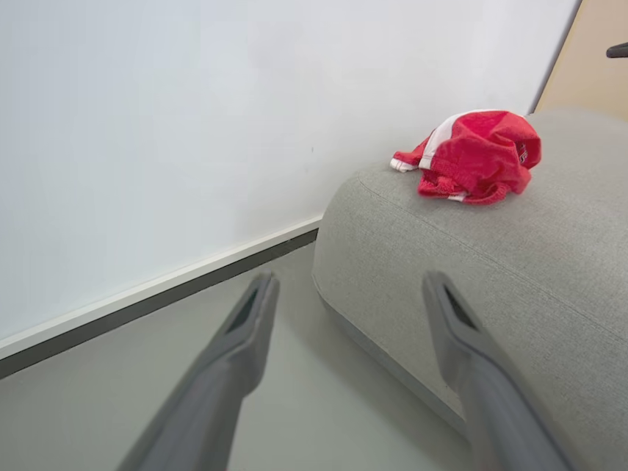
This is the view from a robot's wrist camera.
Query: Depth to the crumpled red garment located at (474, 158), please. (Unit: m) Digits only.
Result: 0.430
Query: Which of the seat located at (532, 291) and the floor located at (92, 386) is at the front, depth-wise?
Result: seat
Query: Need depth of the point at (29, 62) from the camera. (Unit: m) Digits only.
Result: 0.419
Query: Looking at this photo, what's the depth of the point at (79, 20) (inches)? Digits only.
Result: 16.9
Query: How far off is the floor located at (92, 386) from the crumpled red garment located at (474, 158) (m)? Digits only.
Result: 0.658
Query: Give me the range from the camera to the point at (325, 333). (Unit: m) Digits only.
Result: 0.703
